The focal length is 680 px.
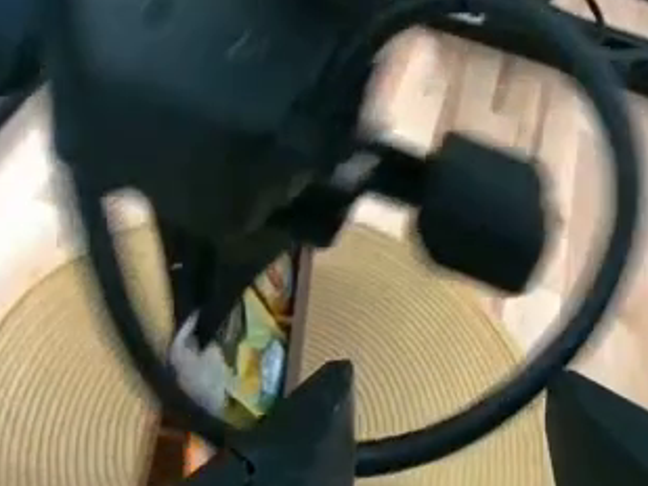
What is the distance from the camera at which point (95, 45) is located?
134 mm

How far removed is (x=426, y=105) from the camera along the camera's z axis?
2.029 feet

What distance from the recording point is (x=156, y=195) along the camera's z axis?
0.143 metres

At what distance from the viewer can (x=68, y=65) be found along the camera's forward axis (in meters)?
0.134

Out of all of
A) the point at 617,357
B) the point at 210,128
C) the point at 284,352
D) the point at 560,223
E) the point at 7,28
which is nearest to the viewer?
the point at 210,128

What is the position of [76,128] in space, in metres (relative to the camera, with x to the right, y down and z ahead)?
(-0.048, -0.022, 0.140)

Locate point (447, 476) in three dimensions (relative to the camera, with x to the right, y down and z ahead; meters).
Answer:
(0.078, 0.146, 0.412)

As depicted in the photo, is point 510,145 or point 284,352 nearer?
point 284,352

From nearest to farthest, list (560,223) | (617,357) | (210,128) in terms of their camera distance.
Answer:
(210,128) < (617,357) < (560,223)

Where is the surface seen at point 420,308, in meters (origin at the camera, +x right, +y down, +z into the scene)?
(0.071, 0.048, 0.485)

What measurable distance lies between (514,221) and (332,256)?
330mm

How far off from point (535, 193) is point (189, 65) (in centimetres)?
10.1

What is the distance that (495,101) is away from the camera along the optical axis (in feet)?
2.079

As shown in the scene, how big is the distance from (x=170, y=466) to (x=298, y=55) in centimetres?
29.1

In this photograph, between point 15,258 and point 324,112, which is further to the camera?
point 15,258

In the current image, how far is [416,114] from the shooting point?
611 millimetres

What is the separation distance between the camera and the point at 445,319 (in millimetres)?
482

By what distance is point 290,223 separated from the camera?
7.88 inches

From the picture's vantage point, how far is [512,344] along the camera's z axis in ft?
1.558

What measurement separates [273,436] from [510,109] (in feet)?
1.964

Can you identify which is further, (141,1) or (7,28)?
(7,28)

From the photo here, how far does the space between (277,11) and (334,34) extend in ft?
0.043

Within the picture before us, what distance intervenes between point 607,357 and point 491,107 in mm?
264
